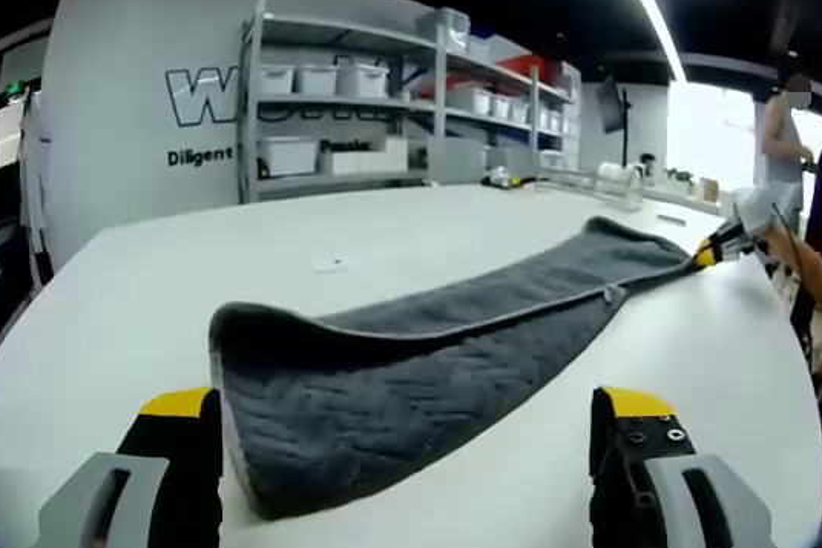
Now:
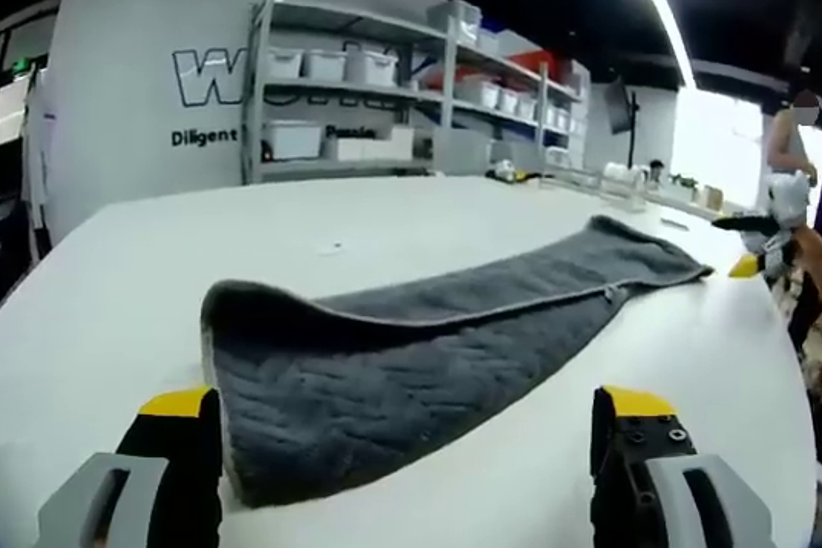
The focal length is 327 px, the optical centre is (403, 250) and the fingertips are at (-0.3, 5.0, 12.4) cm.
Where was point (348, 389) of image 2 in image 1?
[353, 403]
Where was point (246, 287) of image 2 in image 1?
[253, 309]
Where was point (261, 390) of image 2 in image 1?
[269, 408]
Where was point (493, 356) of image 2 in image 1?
[492, 365]
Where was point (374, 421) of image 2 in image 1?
[379, 433]
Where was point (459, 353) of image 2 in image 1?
[459, 364]
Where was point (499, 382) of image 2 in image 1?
[499, 391]
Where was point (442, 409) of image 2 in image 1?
[444, 418]
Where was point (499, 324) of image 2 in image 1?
[498, 333]
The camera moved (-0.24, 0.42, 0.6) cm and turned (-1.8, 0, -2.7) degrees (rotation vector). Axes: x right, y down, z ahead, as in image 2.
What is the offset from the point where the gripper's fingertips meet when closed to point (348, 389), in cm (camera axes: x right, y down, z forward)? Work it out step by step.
Match in image 1: (353, 403)
Lens distortion: small
Without the rotation = (353, 403) rotated by (1.8, 0, 2.7) degrees = (347, 388)
Parallax in x = 347 - 348 = -1 px, too small to triangulate
Depth by eye ≈ 16.2 cm
Right of the camera ≈ -2.9 cm
Down from the camera ≈ 7.4 cm
Offset = (right, down, depth) - fingertips = (-2.9, 7.4, 16.2) - (-0.3, 5.0, 12.4) = (-2.6, 2.4, 3.8) cm
Between the fingers? no
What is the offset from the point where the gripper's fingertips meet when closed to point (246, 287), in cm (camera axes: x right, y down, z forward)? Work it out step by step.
Match in image 1: (253, 309)
Lens distortion: small
Without the rotation = (253, 309) rotated by (1.8, 0, 2.7) degrees = (251, 291)
Parallax in x = 251 - 246 = 5 px, too small to triangulate
Depth by eye ≈ 17.8 cm
Right of the camera ≈ -9.4 cm
Down from the camera ≈ 2.2 cm
Offset = (right, down, depth) - fingertips = (-9.4, 2.2, 17.8) - (-0.3, 5.0, 12.4) = (-9.1, -2.8, 5.4) cm
Between the fingers? no
